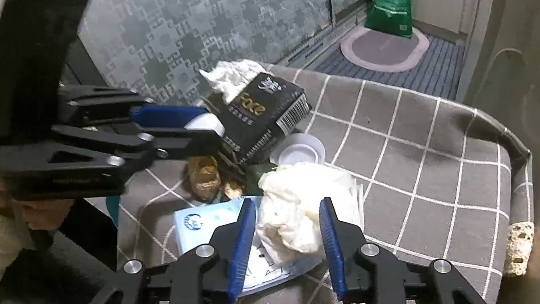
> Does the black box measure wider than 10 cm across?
no
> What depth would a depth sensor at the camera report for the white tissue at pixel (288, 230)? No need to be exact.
11 cm
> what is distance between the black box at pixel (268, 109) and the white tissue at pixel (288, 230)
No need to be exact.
9 cm
